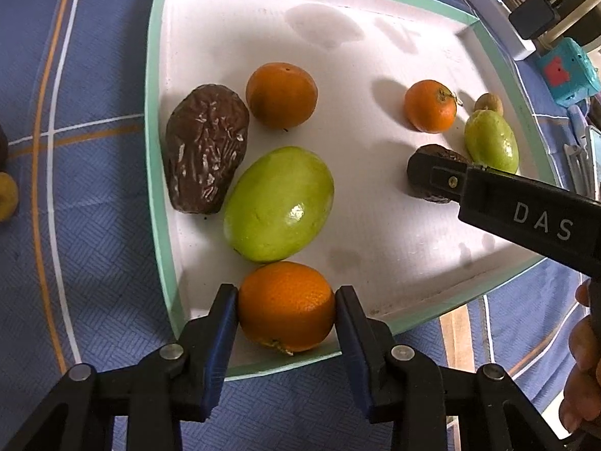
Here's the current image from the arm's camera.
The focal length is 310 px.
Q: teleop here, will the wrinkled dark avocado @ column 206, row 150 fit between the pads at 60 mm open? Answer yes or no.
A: yes
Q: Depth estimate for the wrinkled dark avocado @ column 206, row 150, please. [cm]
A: 12 cm
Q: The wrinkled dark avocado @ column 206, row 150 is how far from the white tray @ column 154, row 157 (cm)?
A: 2 cm
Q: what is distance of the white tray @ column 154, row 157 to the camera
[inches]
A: 5 in
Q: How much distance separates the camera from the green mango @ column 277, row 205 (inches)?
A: 4 in
